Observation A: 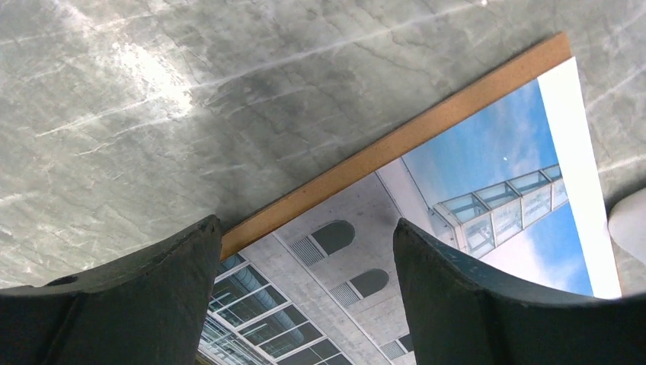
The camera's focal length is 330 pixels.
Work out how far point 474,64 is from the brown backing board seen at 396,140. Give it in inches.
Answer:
1.7 inches
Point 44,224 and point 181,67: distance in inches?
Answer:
3.8 inches
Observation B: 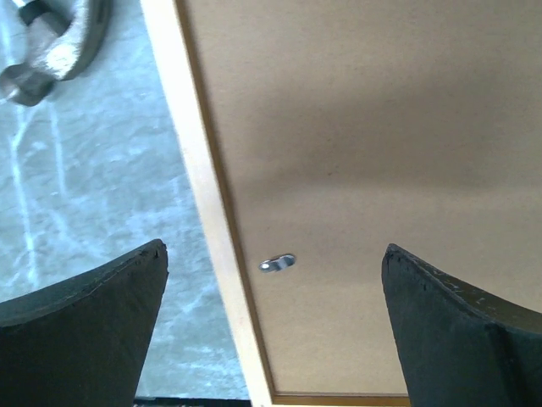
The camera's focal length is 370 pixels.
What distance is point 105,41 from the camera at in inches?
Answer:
7.4 inches
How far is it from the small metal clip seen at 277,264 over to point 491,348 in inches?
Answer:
6.4 inches
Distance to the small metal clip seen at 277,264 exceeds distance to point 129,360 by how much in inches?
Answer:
4.3 inches
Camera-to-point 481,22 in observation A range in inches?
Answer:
4.9 inches
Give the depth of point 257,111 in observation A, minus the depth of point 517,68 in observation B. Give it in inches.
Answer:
-1.1 inches
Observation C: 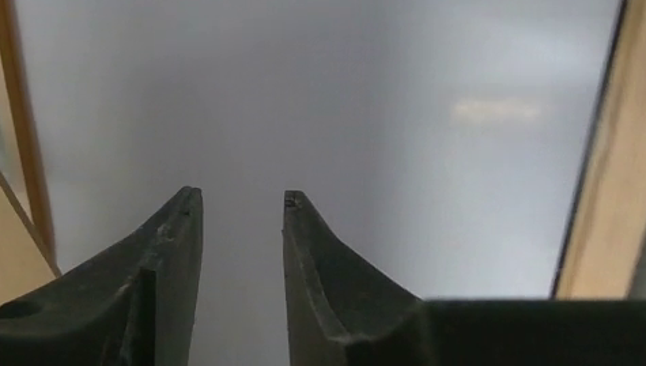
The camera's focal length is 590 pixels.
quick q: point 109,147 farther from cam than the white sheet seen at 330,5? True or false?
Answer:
true
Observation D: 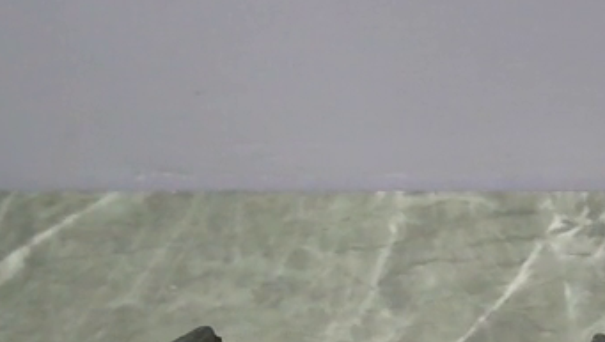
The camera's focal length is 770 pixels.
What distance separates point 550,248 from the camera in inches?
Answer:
12.7 inches
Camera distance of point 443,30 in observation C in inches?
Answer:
8.4 inches
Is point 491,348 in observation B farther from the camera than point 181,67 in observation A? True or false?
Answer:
false
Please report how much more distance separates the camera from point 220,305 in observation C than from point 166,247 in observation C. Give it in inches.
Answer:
9.6 inches
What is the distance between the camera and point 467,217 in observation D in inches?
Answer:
13.6 inches
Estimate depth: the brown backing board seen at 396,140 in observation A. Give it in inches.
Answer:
5.5 inches
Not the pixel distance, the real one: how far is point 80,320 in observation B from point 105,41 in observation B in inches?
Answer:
6.0 inches
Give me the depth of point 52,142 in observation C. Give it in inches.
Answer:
14.1 inches
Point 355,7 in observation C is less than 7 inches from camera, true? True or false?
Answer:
false
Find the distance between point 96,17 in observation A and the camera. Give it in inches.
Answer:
4.4 inches
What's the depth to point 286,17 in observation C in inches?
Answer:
9.5 inches
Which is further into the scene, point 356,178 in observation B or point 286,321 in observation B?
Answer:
point 286,321 in observation B
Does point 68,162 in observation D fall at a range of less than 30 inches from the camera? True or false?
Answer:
true
